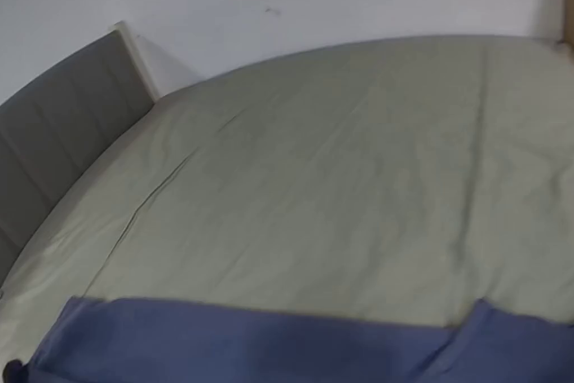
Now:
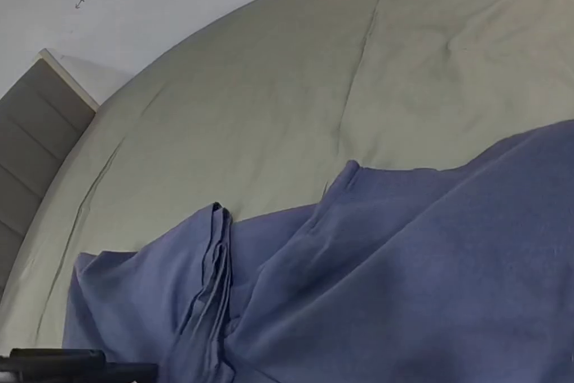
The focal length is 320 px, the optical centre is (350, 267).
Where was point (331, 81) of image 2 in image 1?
[447, 185]
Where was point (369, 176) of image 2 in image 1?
[503, 323]
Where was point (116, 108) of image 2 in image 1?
[183, 111]
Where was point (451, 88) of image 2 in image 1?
[560, 233]
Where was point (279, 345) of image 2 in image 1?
out of view
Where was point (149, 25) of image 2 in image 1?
[233, 36]
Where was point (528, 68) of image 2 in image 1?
out of view
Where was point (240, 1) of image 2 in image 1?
[328, 41]
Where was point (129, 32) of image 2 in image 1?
[212, 36]
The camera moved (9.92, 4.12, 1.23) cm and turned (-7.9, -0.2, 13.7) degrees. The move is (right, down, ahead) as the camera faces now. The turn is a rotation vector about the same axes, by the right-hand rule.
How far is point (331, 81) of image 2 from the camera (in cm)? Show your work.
Same point in image 1: (447, 185)
Lens distortion: too large to triangulate
Depth by eye ≈ 31.0 cm
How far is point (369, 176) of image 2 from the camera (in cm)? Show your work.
Same point in image 1: (503, 323)
Lens distortion: too large to triangulate
Depth by eye ≈ 20.6 cm
